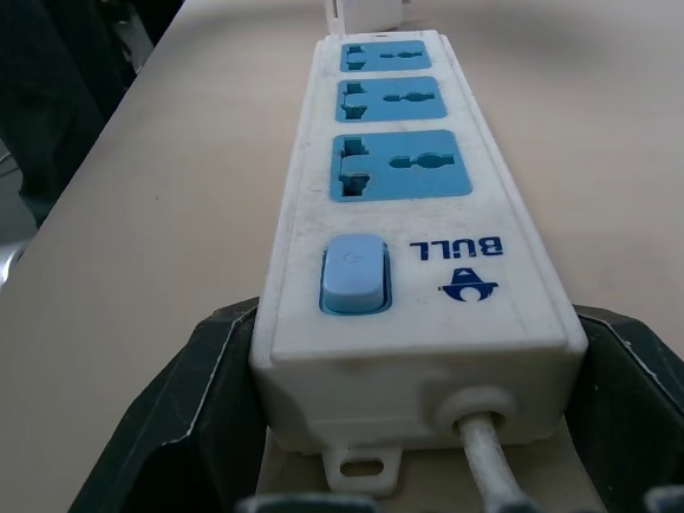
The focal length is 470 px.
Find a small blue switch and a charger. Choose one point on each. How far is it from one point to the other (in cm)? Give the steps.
Small blue switch: pixel (352, 285), depth ≈ 7.6 cm
Charger: pixel (418, 326), depth ≈ 7.4 cm
Gap in the image plane ≈ 1.2 cm
Depth gap = 7.6 - 7.4 = 0.2 cm
Total distance = sqrt(gap in the image plane^2 + depth gap^2) = sqrt(1.2^2 + 0.2^2) = 1.2 cm
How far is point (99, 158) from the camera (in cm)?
18.3
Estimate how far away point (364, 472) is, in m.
0.086
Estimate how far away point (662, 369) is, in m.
0.065
